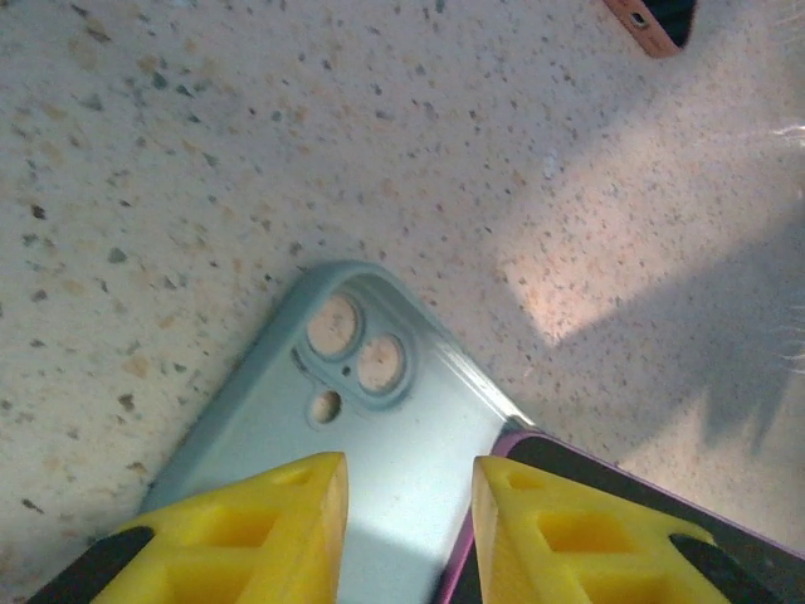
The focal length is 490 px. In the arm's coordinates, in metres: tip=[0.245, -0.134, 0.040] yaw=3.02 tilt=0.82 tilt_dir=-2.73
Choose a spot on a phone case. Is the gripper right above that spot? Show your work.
Phone case: at (299, 399)
Where the gripper would land: (324, 438)
Gap right in the picture ~ -0.005 m
Gap up in the picture ~ 0.010 m
Picture right, in the arm's axes = (cos(yaw), sin(yaw)) = (cos(3.02), sin(3.02)) = (-0.993, 0.121)
Picture up, in the arm's axes = (-sin(yaw), cos(yaw)) = (-0.121, -0.993)
Move = gap right * picture right + gap up * picture up = -0.005 * (-0.993, 0.121) + 0.010 * (-0.121, -0.993) = (0.004, -0.011) m
New position = tip + move = (0.245, -0.134) + (0.004, -0.011) = (0.249, -0.145) m
Distance to move = sqrt(0.004**2 + (-0.011)**2) = 0.012 m
Lined up (within 0.02 m)? 0.012 < 0.02, so yes
